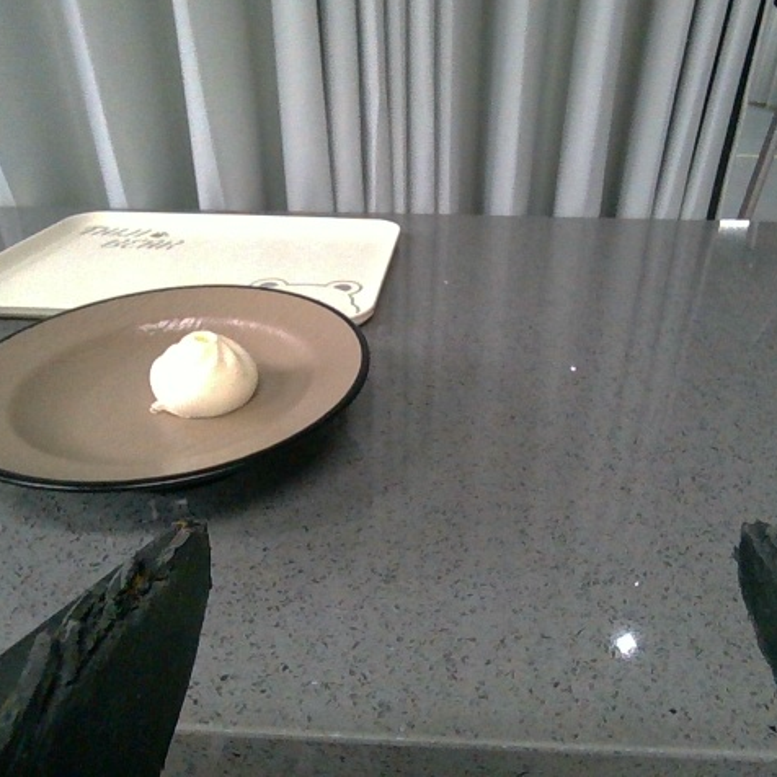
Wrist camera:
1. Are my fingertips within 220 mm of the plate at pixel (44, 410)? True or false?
false
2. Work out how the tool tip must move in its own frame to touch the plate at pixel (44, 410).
left 207 mm, down 116 mm, forward 225 mm
